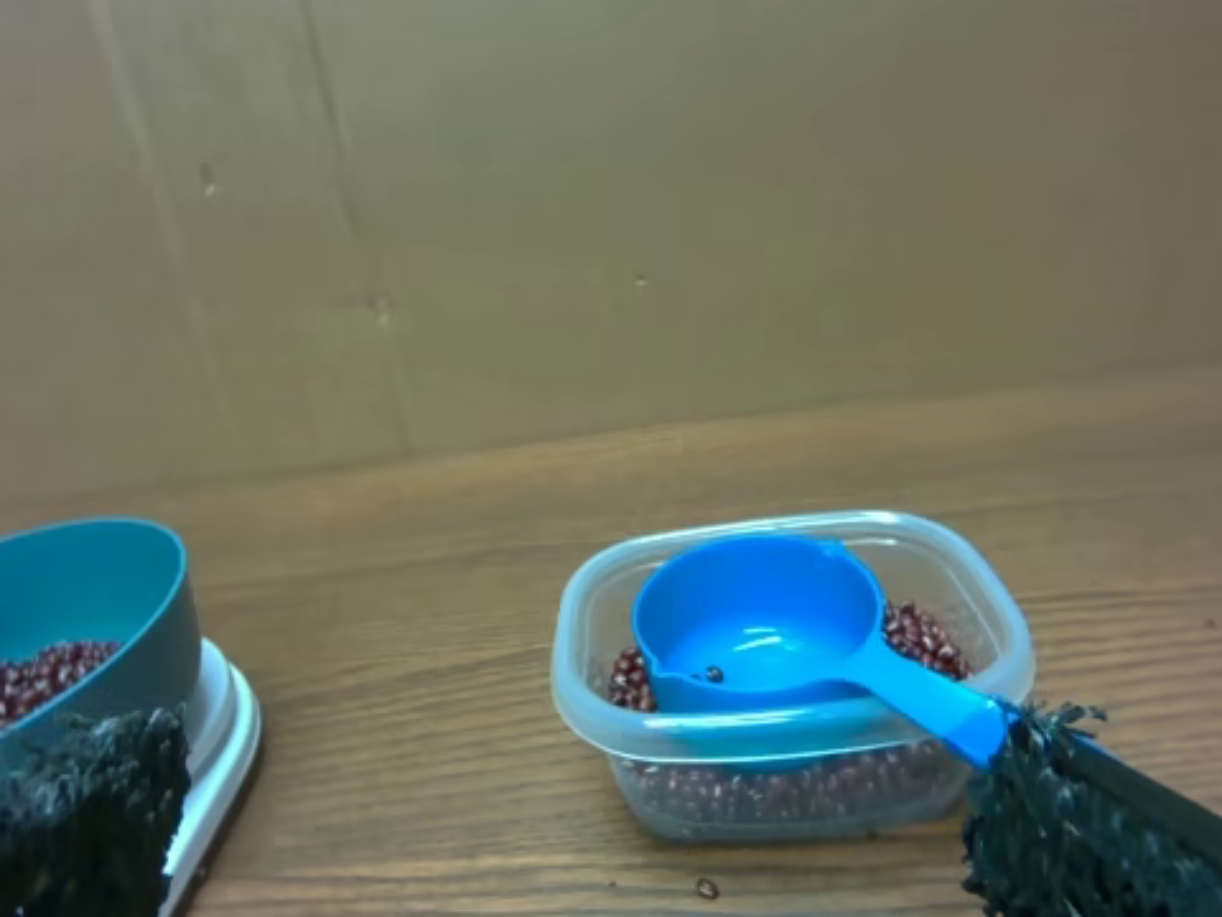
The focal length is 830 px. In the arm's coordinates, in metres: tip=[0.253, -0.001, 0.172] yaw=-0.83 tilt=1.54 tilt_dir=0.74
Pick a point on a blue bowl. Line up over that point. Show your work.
Blue bowl: pixel (77, 582)
Where the gripper would land: below the image
Gap right in the image ≈ -0.255 m
Gap up in the image ≈ 0.240 m
Image right, in the arm's axes = (cos(yaw), sin(yaw)) = (cos(-0.83), sin(-0.83)) = (0.675, -0.738)
Image up, in the arm's axes = (-sin(yaw), cos(yaw)) = (0.738, 0.675)
Move = gap right × image right + gap up × image up = -0.255 × (0.675, -0.738) + 0.240 × (0.738, 0.675) = (0.005, 0.350) m
New position = tip + move = (0.253, -0.001) + (0.005, 0.350) = (0.258, 0.349) m
Length of the move = √(0.005² + 0.350²) = 0.350 m
Lined up to begin with (within 0.02 m)? 0.350 ≥ 0.02, so no
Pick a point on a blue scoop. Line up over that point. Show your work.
Blue scoop: pixel (762, 607)
Where the gripper would land: below the image
Gap right in the image ≈ 0.048 m
Gap up in the image ≈ 0.204 m
Image right, in the arm's axes = (cos(yaw), sin(yaw)) = (cos(-0.83), sin(-0.83)) = (0.675, -0.738)
Image up, in the arm's axes = (-sin(yaw), cos(yaw)) = (0.738, 0.675)
Move = gap right × image right + gap up × image up = 0.048 × (0.675, -0.738) + 0.204 × (0.738, 0.675) = (0.183, 0.102) m
New position = tip + move = (0.253, -0.001) + (0.183, 0.102) = (0.436, 0.101) m
Length of the move = √(0.183² + 0.102²) = 0.210 m
Lined up to begin with (within 0.02 m)? 0.210 ≥ 0.02, so no
